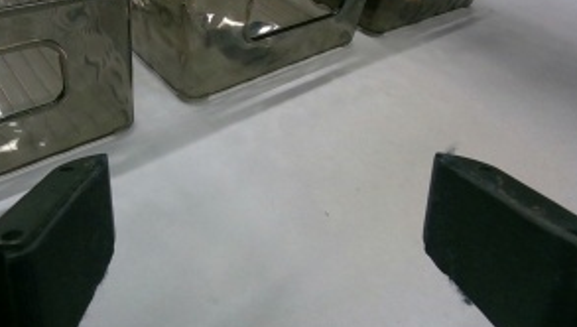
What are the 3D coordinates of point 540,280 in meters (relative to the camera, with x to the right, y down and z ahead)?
(0.041, 0.019, 0.075)

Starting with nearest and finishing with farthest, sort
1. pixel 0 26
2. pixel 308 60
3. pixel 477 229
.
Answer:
pixel 477 229
pixel 0 26
pixel 308 60

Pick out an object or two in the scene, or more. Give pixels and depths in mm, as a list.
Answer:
- white desk (331,156): 231 mm

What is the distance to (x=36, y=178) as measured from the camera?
0.588 feet

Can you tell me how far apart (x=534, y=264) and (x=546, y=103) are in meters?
0.281

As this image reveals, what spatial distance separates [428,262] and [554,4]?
39.6cm

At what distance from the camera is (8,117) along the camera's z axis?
159 mm

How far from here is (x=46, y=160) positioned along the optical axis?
7.30 inches

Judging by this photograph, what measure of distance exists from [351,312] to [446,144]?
0.130 m

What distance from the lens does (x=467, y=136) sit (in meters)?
0.268

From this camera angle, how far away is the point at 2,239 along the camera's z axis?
57mm

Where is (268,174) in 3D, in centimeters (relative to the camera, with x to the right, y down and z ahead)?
(-1.0, 0.5, 21.2)

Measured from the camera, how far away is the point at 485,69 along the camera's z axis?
334 millimetres

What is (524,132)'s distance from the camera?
28.3cm

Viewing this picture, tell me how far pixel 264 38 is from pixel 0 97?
147 mm

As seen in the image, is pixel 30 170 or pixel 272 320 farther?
pixel 30 170

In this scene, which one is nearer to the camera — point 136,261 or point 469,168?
point 469,168

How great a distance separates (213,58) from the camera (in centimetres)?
22.6
